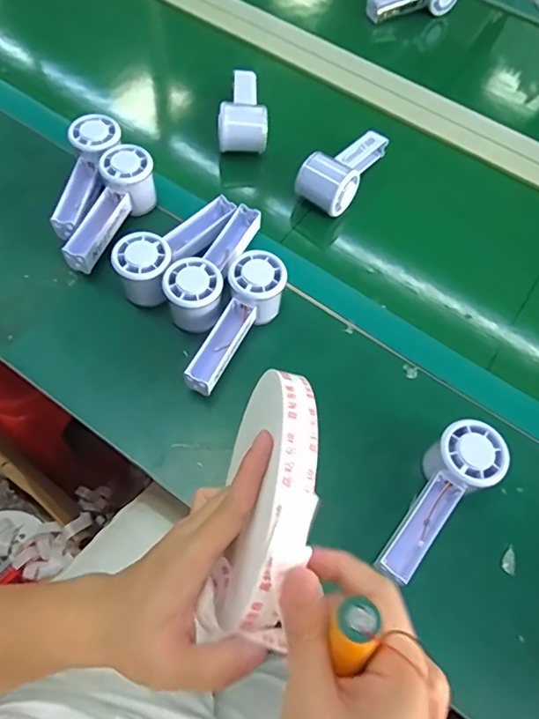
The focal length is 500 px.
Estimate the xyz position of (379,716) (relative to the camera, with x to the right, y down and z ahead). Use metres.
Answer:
(0.044, 0.142, 0.199)

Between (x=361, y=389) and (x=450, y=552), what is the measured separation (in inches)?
6.95

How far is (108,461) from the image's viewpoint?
1.113m

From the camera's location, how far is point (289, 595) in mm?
234

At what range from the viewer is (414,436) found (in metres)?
0.501

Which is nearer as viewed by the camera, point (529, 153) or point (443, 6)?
point (529, 153)

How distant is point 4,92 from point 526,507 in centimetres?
89.6

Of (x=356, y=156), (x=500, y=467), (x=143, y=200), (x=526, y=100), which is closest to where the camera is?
(x=500, y=467)

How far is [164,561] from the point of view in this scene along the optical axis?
267mm

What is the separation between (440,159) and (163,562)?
35.68 inches

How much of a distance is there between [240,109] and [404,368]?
38.6 cm

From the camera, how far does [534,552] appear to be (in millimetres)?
451

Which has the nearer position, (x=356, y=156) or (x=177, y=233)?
(x=177, y=233)

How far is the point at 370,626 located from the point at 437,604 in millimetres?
292

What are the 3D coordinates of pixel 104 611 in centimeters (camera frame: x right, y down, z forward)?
(-9.4, 14.3, 28.4)

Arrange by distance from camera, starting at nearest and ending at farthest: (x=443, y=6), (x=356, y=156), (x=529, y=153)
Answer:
1. (x=356, y=156)
2. (x=529, y=153)
3. (x=443, y=6)

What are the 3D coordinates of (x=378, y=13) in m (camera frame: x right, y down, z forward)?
(0.181, -0.576, 0.834)

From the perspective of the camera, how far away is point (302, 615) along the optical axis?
23.0cm

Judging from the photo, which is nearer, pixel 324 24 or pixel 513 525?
pixel 513 525

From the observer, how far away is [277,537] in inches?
9.27

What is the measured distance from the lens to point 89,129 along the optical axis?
582 mm

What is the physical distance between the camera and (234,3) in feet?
2.781

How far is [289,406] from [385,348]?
29.2 centimetres
